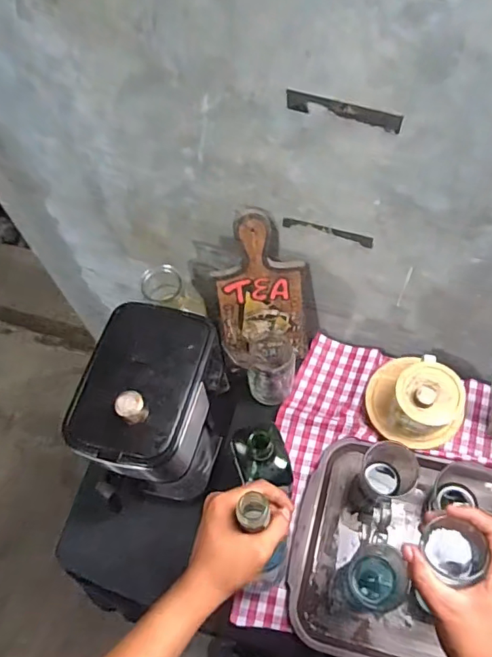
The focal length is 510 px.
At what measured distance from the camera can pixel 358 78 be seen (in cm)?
50.0

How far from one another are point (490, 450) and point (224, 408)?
434 millimetres

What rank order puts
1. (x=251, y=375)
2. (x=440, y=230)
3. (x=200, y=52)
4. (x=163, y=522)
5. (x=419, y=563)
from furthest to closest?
(x=251, y=375) > (x=163, y=522) > (x=440, y=230) > (x=200, y=52) > (x=419, y=563)

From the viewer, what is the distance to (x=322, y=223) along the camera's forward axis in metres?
0.680

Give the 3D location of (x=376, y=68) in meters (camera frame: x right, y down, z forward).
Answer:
(0.125, -0.239, 0.484)

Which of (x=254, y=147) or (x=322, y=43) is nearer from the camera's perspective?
(x=322, y=43)

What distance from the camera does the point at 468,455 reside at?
2.505 ft

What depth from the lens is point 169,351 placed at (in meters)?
0.624

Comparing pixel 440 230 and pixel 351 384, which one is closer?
pixel 440 230

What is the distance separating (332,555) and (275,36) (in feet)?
2.150

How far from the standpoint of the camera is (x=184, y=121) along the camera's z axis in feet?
2.057

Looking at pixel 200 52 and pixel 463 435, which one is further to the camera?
pixel 463 435

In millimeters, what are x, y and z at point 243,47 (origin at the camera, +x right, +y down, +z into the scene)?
(2, -271, 522)

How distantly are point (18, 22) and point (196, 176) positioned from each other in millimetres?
240

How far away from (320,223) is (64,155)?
1.219 ft

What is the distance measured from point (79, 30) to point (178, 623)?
0.595 m

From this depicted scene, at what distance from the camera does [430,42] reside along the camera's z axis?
0.446 metres

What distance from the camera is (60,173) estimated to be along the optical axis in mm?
798

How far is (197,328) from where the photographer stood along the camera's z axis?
62.4cm

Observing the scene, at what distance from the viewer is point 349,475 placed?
0.768 metres

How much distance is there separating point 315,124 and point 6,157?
1.585 ft

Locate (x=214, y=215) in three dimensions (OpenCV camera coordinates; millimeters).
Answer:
(-42, -160, 760)

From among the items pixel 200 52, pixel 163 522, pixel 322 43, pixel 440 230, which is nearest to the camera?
pixel 322 43
